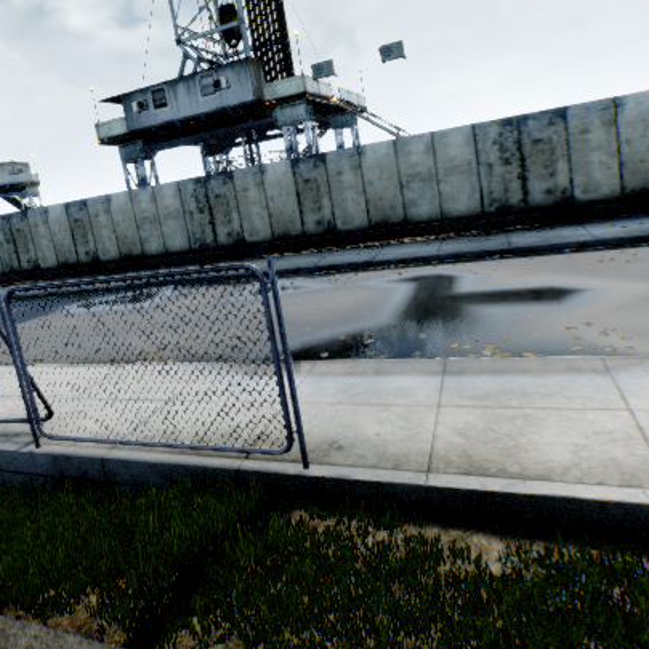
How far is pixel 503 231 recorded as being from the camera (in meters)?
16.4

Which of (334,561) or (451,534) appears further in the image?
(451,534)

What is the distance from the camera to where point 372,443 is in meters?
5.81

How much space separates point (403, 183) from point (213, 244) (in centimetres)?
768

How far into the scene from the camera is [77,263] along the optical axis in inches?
870

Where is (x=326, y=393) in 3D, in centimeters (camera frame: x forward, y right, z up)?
(712, -2, -87)

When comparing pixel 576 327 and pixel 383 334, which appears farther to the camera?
pixel 383 334

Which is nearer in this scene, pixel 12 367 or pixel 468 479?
pixel 468 479

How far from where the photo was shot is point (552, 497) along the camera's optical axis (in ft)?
15.6

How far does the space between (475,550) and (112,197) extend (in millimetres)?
20209

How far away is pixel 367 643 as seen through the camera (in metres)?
3.60

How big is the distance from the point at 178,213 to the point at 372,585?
18088mm

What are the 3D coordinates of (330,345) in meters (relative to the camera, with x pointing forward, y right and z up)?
(9.49, 0.06, -0.32)

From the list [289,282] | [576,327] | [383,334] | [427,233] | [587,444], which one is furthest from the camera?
[427,233]

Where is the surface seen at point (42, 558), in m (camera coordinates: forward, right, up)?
(4.71, -2.60, -2.12)

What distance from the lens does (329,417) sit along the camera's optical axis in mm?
6471

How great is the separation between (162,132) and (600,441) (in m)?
23.5

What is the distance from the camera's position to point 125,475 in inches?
242

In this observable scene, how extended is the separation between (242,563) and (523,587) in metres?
2.03

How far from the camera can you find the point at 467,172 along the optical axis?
16621 mm

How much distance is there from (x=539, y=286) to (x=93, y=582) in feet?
31.9

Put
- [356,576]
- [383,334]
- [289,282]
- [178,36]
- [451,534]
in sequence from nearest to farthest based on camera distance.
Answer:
[356,576]
[451,534]
[383,334]
[289,282]
[178,36]

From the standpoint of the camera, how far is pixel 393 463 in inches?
213
